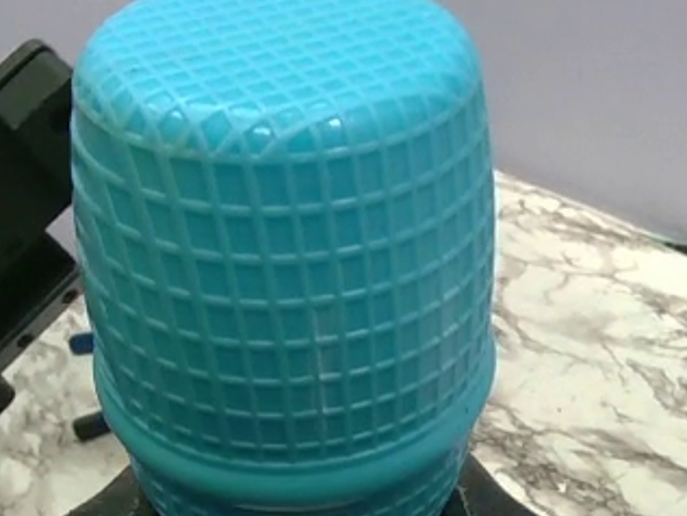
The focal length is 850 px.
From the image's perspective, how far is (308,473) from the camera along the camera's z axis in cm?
8.3

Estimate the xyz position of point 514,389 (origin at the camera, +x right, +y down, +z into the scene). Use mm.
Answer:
(129, 99, 633)

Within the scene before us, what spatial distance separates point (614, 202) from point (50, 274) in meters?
0.700

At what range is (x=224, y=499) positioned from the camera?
0.281 feet

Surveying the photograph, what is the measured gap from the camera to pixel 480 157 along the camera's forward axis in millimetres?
80

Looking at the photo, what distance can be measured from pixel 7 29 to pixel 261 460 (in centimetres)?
73.4

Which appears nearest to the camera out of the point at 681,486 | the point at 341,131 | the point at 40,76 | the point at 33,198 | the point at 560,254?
the point at 341,131

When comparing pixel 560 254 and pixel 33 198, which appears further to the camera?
pixel 560 254

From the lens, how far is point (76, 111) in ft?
0.251

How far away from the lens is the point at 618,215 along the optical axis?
34.01 inches

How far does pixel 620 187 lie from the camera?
854 millimetres

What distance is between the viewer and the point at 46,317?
0.902ft

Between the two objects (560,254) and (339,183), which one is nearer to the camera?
(339,183)

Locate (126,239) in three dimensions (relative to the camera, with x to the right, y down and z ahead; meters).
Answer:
(-0.019, -0.002, 0.075)

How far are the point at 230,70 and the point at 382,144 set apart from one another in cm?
1.4

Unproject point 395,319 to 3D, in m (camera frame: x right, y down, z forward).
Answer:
(0.005, 0.006, 0.078)

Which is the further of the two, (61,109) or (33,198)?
(33,198)

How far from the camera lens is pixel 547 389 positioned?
0.630 meters

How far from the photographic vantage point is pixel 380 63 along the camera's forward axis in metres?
0.075

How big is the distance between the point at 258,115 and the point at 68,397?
64.4 cm

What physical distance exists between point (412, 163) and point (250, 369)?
24 millimetres

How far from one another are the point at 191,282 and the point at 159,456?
22 millimetres

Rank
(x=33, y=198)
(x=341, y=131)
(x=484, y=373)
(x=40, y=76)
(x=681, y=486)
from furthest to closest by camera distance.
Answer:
(x=681, y=486) > (x=33, y=198) > (x=40, y=76) > (x=484, y=373) > (x=341, y=131)
